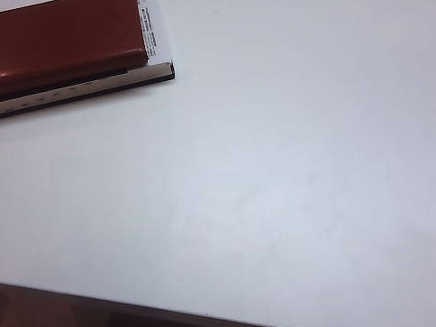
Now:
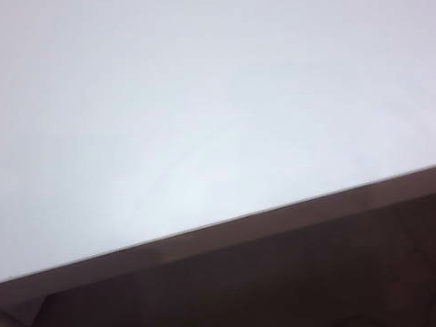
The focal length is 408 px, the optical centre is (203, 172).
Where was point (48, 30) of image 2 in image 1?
[249, 81]
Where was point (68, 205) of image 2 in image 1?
[253, 271]
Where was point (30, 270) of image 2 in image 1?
[219, 315]
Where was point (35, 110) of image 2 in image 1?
[232, 165]
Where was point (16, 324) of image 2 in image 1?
hidden
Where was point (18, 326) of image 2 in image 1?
hidden
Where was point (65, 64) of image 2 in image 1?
[261, 126]
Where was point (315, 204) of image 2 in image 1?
out of view
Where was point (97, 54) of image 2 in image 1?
[291, 128]
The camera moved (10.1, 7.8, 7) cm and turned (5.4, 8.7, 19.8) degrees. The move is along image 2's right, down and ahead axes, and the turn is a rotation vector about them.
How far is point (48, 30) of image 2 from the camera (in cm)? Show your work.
Same point in image 1: (249, 81)
Lens distortion: small
Without the rotation = (249, 81) rotated by (-5.4, -8.7, -19.8) degrees = (161, 121)
Shift in x = 161 - 48 = 113 px
Pixels from centre = 161 - 203 = -42 px
Depth = (focal length * move right - pixels from centre * move ahead) / shift = (408 * 10.1 - (-42) * 7) / 113 = (4120.8 - (-294)) / 113 = 4414.8 / 113 = 39.1 cm
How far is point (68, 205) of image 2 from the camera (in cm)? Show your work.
Same point in image 1: (253, 271)
Lens distortion: small
Without the rotation = (253, 271) rotated by (-5.4, -8.7, -19.8) degrees = (230, 298)
Shift in x = 230 - 68 = 162 px
Pixels from centre = 230 - 203 = 27 px
Depth = (focal length * move right - pixels from centre * move ahead) / shift = (408 * 10.1 - 27 * 7) / 162 = (4120.8 - 189) / 162 = 3931.8 / 162 = 24.3 cm
